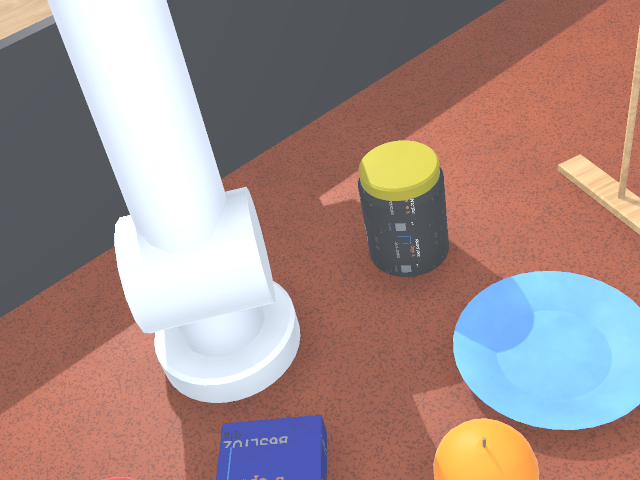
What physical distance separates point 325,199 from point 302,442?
330 millimetres

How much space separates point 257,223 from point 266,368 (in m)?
0.13

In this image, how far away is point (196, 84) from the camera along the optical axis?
899 millimetres

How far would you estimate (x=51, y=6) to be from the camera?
20.26 inches

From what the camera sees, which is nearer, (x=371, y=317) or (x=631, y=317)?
(x=631, y=317)

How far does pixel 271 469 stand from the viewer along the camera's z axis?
1.948 feet

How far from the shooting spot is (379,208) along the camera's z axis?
0.69m

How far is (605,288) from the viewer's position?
0.68 m

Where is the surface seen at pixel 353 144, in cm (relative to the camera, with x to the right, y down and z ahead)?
(4.1, -11.7, 92.8)

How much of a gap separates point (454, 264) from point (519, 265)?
2.47 inches

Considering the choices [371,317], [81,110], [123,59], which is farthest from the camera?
[81,110]

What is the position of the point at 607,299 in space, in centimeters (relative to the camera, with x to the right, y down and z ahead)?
(25.6, 5.3, 67.5)

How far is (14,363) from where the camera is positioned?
2.497ft

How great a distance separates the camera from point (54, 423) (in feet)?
2.29

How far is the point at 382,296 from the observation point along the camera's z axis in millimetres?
742

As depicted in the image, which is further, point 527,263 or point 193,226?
point 527,263

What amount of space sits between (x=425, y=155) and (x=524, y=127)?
0.25m

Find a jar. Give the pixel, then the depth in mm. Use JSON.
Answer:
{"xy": [404, 208], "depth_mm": 684}
